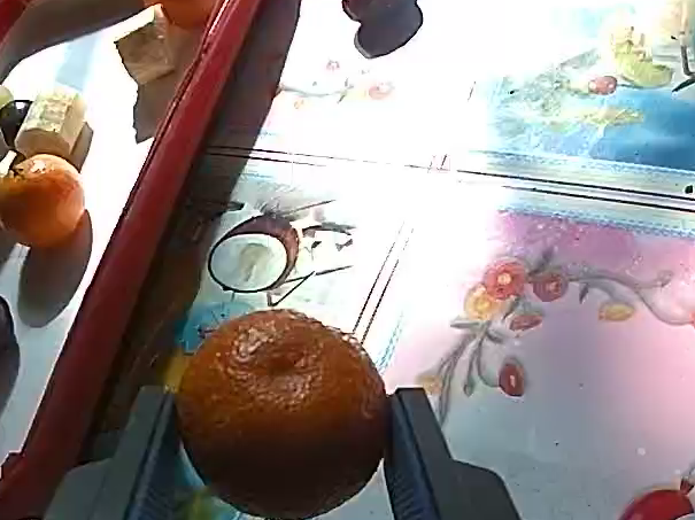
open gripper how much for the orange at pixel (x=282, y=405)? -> Measured across, the orange at pixel (x=282, y=405) comes to 0.035m.
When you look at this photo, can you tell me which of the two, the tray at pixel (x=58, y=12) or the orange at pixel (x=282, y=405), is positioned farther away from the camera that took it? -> Of the tray at pixel (x=58, y=12) and the orange at pixel (x=282, y=405), the more remote from the camera is the tray.
